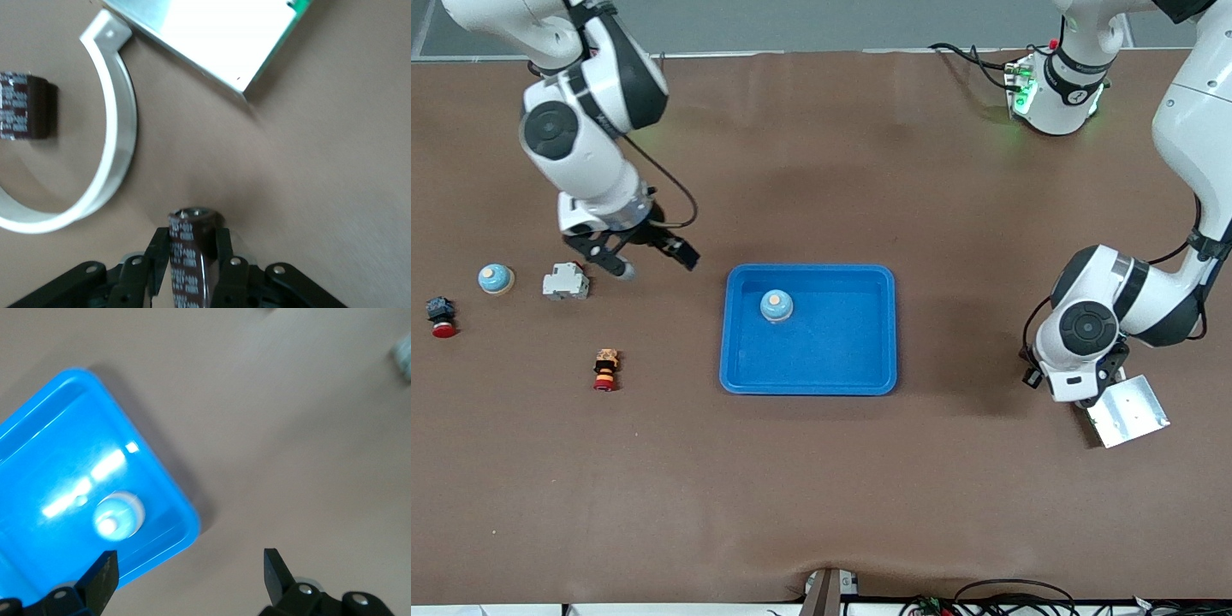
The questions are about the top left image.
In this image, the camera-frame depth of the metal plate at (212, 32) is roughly 12.2 cm.
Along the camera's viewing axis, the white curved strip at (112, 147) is 15.5 cm out.
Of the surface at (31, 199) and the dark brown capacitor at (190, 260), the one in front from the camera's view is the dark brown capacitor at (190, 260).
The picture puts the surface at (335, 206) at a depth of 14.9 cm.
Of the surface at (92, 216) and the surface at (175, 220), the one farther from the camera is the surface at (92, 216).
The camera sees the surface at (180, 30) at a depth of 12.6 cm.
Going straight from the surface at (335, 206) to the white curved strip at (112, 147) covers 14.1 cm.
